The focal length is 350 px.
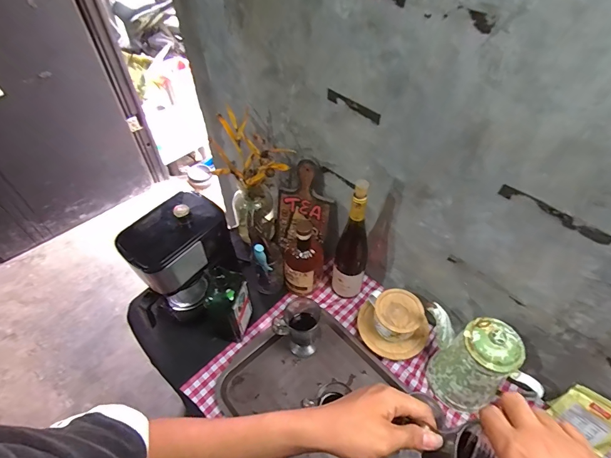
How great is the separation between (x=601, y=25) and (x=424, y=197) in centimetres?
32.8

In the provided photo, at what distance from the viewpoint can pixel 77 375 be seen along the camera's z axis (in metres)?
1.30

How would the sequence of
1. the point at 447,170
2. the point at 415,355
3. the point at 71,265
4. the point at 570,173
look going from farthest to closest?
the point at 71,265 > the point at 415,355 > the point at 447,170 > the point at 570,173

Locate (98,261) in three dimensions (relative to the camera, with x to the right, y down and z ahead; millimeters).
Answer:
(-920, 143, 1570)

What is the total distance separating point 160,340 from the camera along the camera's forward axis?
808mm

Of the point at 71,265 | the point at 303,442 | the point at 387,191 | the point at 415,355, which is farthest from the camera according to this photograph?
the point at 71,265

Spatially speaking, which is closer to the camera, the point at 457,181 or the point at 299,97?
the point at 457,181

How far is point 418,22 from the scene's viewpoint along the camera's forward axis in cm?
46.9

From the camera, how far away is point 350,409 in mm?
350

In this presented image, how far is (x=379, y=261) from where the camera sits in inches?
33.85

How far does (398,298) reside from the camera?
2.479ft

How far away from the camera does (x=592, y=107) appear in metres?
0.39

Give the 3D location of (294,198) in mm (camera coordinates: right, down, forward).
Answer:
(-26, -73, 833)

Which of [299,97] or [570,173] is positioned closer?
[570,173]

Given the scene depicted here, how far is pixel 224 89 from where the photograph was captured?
91.3 cm

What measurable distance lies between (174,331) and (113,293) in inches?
34.48

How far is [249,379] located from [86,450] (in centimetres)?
47.4

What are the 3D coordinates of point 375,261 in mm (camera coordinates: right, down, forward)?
(171, 79, 867)

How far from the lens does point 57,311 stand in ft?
4.65

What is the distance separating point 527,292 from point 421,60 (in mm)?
408

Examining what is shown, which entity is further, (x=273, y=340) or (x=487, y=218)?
(x=273, y=340)

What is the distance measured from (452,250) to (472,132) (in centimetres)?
23.7

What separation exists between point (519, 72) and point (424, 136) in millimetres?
162
